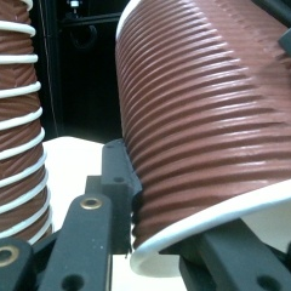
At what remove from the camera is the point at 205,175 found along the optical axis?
0.229 ft

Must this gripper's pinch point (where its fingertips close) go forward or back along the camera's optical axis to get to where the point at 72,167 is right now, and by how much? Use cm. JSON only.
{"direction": "forward", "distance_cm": 37.8}

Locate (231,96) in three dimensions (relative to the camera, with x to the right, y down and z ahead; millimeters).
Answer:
(24, -14, 78)

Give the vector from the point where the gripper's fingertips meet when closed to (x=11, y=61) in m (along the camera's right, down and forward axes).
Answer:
(-0.060, -0.049, 0.008)

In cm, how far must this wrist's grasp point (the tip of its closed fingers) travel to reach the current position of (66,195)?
30.9

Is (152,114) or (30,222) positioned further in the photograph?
(30,222)

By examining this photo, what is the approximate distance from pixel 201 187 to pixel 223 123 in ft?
0.060

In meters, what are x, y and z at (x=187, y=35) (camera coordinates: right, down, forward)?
(0.014, -0.039, 0.096)

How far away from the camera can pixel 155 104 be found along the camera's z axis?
0.301 feet

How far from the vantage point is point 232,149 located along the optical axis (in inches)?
2.75

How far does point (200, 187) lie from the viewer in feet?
0.230

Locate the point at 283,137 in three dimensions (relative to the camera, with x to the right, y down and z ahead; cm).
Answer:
(3.2, -0.2, 6.8)

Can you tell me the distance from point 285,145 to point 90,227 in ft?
0.164

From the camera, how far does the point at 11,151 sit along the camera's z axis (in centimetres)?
12.6

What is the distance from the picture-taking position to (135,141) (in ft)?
0.315

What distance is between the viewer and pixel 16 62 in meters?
0.125

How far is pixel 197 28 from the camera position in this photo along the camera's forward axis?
0.313ft

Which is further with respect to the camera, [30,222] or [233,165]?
[30,222]

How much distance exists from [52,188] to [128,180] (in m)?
0.365

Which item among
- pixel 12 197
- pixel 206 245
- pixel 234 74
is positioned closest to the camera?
pixel 206 245

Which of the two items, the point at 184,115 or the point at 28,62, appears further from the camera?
the point at 28,62

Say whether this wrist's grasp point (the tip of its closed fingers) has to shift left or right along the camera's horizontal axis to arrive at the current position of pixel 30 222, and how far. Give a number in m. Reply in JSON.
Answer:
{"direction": "left", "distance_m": 0.058}

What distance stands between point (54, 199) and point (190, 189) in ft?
1.145

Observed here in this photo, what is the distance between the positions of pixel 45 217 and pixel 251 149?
0.132m

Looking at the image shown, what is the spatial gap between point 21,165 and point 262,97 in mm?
114

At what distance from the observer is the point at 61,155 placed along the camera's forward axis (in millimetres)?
548

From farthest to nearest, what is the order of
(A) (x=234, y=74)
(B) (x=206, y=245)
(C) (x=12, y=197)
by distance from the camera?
(C) (x=12, y=197) → (A) (x=234, y=74) → (B) (x=206, y=245)
